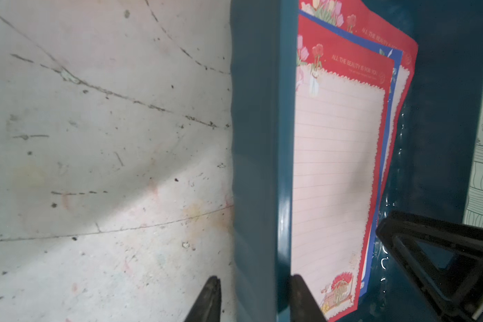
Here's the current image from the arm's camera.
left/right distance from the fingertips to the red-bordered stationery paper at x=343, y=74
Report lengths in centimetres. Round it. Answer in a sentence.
The off-center distance of the red-bordered stationery paper at x=343, y=74 from the gripper centerline is 7 centimetres to the right.
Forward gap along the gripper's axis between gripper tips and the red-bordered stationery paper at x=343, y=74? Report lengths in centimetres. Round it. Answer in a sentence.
The approach depth from the fingertips to the red-bordered stationery paper at x=343, y=74 is about 14 centimetres.
